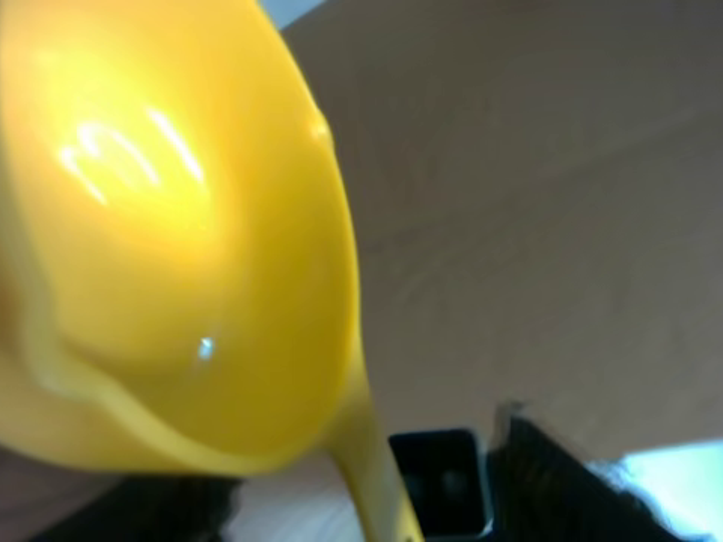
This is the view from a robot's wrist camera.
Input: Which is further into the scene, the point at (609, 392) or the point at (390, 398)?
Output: The point at (390, 398), by depth.
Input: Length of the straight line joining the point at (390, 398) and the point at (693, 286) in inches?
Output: It comes to 18.4in.
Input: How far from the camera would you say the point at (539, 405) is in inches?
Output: 27.7in, roughly.
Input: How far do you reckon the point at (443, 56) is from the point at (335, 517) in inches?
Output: I get 27.2in.
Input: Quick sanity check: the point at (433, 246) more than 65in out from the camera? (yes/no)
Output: no
